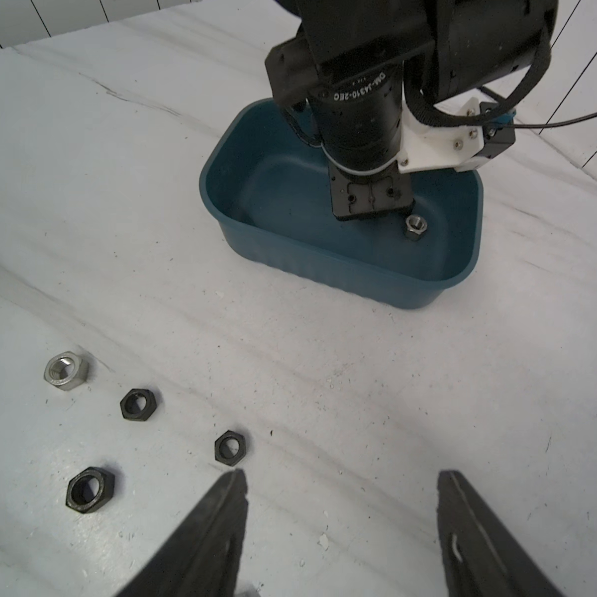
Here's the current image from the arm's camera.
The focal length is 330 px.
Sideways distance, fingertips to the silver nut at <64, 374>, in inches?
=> 8.5 in to the left.
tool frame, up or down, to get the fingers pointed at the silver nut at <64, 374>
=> Move down.
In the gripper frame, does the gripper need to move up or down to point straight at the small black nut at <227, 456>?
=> It's down.
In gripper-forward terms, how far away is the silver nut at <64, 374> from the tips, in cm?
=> 14.3 cm.
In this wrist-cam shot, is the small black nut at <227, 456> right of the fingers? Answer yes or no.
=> No
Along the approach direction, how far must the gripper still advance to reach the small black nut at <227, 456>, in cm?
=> About 10.8 cm, forward only.
